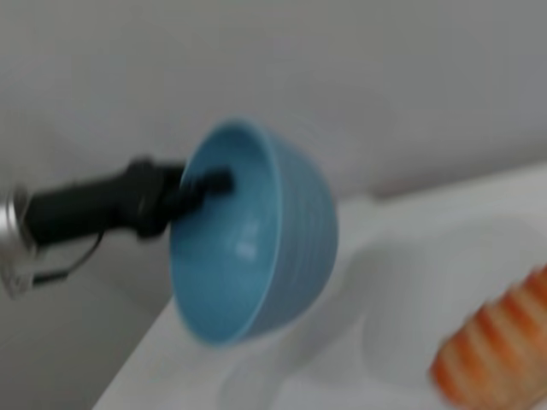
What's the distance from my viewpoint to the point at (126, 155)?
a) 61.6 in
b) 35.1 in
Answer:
b
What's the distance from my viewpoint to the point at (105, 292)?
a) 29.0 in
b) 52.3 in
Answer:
b
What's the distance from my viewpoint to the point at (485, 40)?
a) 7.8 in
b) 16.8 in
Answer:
b
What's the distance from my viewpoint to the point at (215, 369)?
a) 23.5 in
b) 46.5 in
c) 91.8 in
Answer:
a
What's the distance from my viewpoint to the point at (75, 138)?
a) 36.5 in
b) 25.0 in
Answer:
a
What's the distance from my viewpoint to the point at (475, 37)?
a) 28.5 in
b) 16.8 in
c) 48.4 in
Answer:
b
